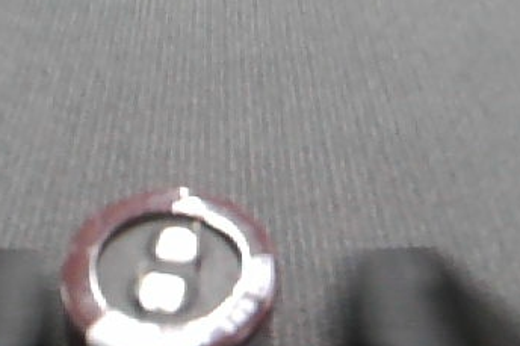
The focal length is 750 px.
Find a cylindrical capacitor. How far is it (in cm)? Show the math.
Pixel: (168, 271)
Edges: (68, 335), (265, 335)
Size in pixels = 265 − 68 = 197 px
Real size ≈ 2.1 cm
Distance from the camera = focal length × real size / size in pixels = 750 × 2.1 / 197 = 8.0 cm
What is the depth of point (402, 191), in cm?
17.7
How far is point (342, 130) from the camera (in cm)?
19.4
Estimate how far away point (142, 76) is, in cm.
20.6
